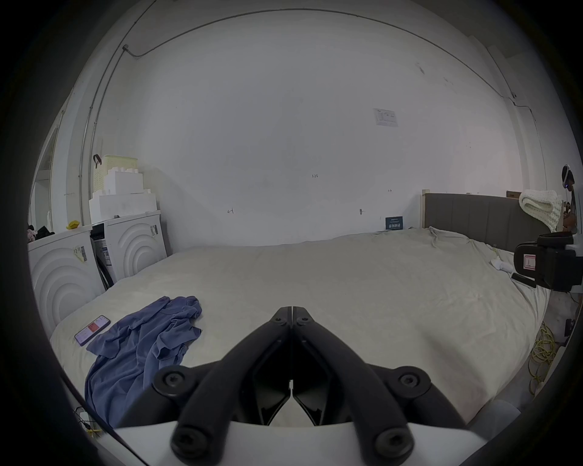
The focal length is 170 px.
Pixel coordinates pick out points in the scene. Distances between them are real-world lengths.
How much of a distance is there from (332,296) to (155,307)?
57.1cm

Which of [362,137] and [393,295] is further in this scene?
[362,137]

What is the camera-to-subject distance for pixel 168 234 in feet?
4.117

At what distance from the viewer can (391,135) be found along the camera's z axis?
1.117m

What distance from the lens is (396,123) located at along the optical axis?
3.584 feet

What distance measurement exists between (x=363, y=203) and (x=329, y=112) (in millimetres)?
761

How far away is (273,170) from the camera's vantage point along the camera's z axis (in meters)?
1.176

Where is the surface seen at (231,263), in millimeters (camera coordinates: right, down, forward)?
(-309, 155, 837)

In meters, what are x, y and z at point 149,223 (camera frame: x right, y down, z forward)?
(-1.036, -0.074, 0.976)

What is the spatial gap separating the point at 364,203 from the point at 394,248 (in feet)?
1.649

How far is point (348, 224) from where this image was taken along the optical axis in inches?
49.41

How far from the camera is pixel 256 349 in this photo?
0.064 m

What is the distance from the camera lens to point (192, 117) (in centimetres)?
106.1

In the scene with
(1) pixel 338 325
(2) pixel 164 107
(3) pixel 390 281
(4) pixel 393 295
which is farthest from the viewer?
(2) pixel 164 107

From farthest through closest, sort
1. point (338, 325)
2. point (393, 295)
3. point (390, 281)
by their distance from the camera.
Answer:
1. point (390, 281)
2. point (393, 295)
3. point (338, 325)

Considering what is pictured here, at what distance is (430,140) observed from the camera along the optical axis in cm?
110.7

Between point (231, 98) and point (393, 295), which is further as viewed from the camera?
point (231, 98)

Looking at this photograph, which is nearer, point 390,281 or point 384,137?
point 390,281

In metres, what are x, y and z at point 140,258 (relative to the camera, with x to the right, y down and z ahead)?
(-1.007, 0.167, 0.848)

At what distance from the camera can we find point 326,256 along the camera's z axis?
0.856 metres

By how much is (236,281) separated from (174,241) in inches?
40.47

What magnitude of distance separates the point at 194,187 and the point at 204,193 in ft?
0.342

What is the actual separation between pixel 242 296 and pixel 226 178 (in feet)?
3.115
